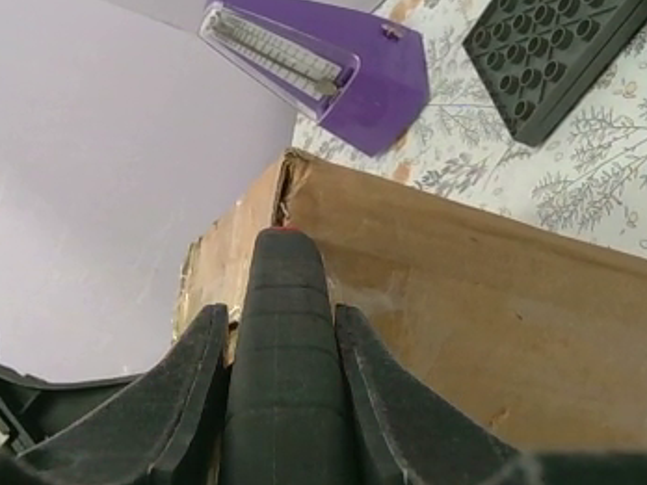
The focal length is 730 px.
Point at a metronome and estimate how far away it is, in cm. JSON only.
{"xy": [352, 69], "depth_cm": 64.8}
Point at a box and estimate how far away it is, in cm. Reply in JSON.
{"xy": [571, 344], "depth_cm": 26.3}
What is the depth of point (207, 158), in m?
0.95
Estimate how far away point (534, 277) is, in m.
0.26
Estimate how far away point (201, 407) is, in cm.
9.4
